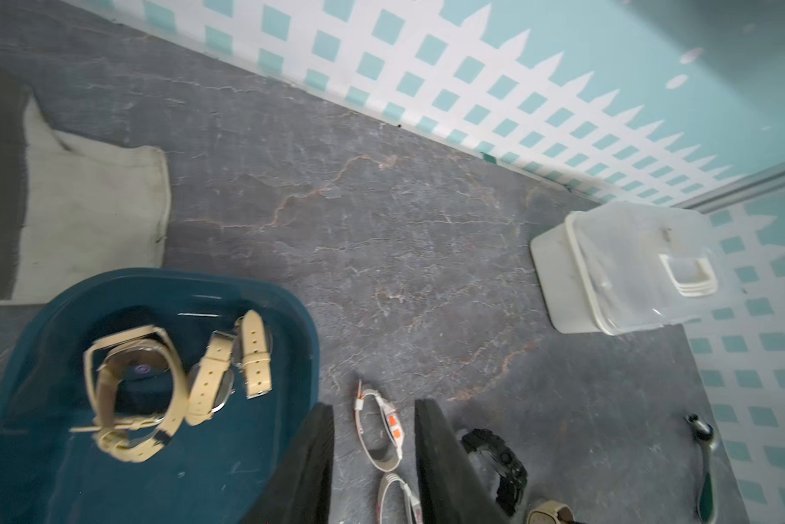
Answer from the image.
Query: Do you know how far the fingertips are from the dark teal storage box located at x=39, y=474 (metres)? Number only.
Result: 0.225
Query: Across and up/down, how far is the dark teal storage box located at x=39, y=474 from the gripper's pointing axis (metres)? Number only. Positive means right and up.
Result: -0.198, -0.100
